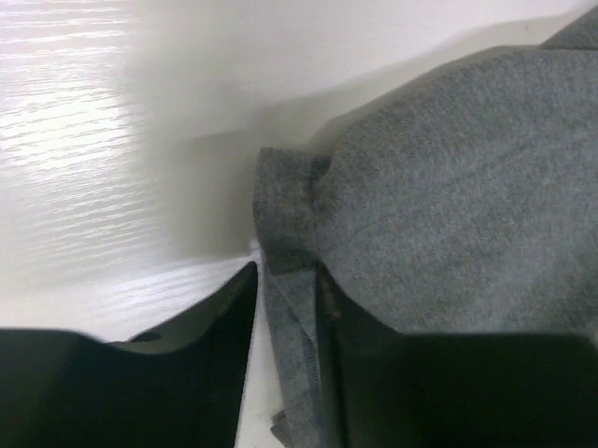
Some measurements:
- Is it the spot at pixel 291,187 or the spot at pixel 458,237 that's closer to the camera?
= spot at pixel 291,187
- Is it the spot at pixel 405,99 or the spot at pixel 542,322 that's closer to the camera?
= spot at pixel 405,99
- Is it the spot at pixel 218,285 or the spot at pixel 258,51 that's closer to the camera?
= spot at pixel 258,51
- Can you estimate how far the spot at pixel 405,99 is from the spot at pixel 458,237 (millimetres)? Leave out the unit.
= 69
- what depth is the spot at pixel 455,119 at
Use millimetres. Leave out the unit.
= 145
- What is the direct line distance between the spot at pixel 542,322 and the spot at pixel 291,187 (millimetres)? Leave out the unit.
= 182
